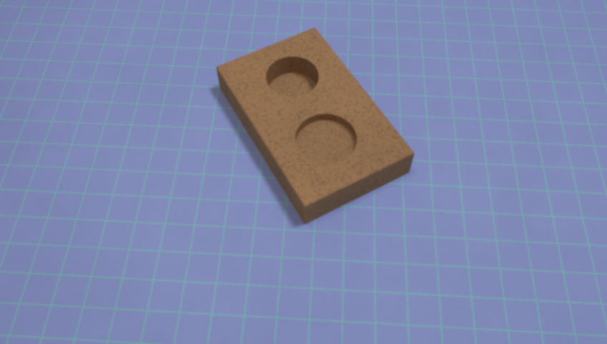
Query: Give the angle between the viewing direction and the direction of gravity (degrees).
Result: 32
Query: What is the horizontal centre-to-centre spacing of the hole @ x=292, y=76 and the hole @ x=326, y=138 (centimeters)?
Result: 4
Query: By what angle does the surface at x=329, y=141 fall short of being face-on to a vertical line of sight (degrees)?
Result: 0
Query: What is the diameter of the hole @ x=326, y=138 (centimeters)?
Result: 3
